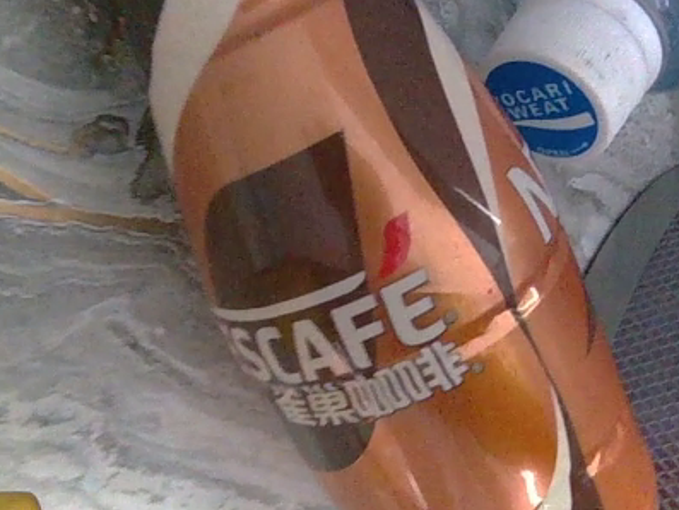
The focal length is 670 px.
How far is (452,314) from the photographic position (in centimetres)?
8.8

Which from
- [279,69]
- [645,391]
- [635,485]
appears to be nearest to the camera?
[279,69]

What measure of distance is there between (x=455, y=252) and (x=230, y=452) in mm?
72

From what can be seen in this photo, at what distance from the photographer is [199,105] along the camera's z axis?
0.09 meters

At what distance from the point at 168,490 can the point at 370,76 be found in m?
0.09

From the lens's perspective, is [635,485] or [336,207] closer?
[336,207]

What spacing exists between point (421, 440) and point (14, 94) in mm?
78

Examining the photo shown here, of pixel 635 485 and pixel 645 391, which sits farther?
pixel 645 391

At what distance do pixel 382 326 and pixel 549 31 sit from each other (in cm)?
7.0

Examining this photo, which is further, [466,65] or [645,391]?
[645,391]

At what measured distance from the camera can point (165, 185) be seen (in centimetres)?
11.9

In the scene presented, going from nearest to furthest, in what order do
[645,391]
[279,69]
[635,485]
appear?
[279,69] → [635,485] → [645,391]

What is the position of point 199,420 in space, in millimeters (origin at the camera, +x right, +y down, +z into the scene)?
(-27, 32, 129)

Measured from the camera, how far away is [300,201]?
0.279 ft

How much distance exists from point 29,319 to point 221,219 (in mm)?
40

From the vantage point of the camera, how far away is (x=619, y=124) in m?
0.13

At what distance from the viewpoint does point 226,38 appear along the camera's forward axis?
0.272ft

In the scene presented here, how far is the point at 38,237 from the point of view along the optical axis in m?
0.11

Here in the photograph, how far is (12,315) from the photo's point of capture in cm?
10.6

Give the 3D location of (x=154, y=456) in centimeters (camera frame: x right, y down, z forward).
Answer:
(-3.4, 3.7, 12.4)

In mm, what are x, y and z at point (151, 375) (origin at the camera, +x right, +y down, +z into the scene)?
(-34, 22, 122)

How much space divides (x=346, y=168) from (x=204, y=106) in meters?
0.02

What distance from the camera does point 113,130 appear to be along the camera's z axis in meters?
0.11
